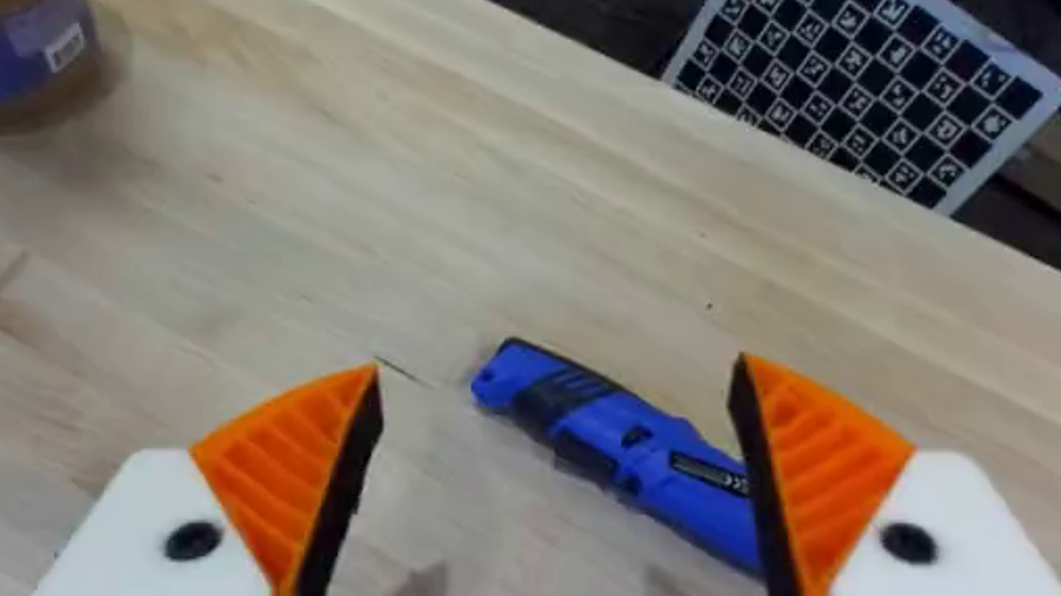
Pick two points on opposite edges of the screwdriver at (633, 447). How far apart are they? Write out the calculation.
True size ≈ 5.2 cm
Edges: (608, 491), (657, 408)
Size in pixels = √((657 - 608)² + (491 - 408)²) = 96 px
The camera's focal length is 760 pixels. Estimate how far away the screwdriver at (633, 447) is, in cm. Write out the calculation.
Depth = focal length × true size / size in pixels = 760 × 5.2 / 96 = 41.2 cm
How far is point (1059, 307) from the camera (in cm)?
53.8
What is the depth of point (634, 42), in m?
2.12
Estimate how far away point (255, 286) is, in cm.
44.8
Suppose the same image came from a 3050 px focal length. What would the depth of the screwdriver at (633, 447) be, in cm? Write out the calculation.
Depth = focal length × true size / size in pixels = 3050 × 5.2 / 96 = 165.2 cm
